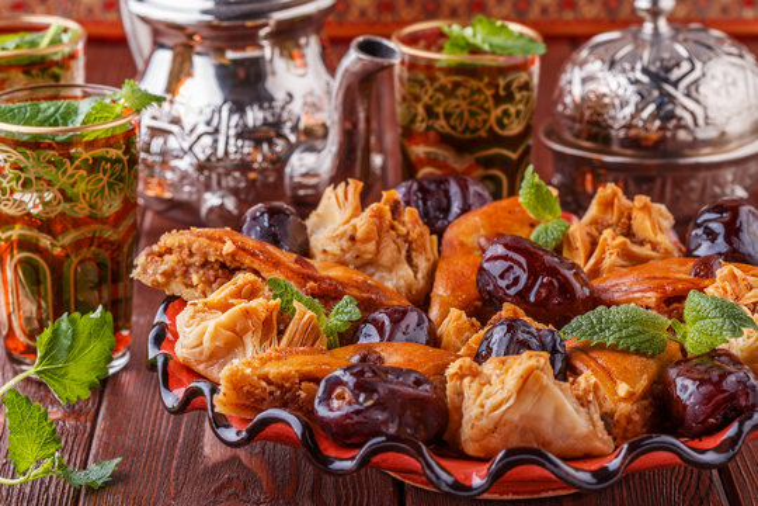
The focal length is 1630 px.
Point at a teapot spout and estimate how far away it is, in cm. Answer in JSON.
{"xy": [353, 121], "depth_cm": 68.8}
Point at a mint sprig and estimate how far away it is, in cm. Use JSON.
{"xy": [489, 40], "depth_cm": 71.3}
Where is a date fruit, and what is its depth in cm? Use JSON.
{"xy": [379, 404], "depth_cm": 48.8}
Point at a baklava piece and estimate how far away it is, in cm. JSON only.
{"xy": [261, 259], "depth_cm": 55.7}
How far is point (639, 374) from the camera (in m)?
0.513
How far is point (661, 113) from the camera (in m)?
0.720
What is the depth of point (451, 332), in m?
0.543
